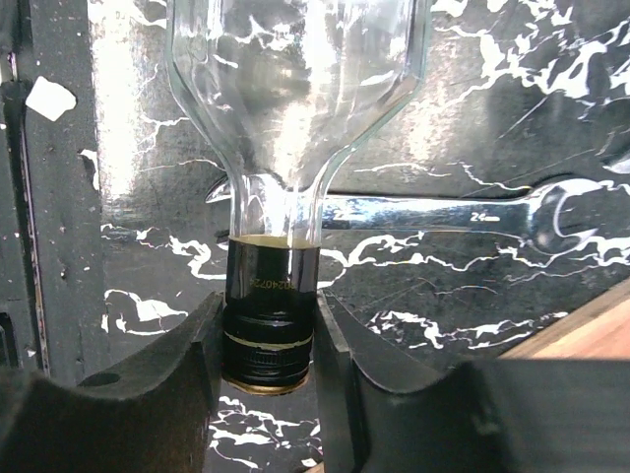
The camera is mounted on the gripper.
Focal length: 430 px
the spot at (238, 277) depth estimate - 5.0 inches
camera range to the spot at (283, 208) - 5.1 inches
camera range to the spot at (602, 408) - 1.3 inches
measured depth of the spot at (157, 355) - 3.3 inches
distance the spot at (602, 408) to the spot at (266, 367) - 4.0 inches
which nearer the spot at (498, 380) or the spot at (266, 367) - the spot at (498, 380)
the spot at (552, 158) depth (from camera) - 9.9 inches
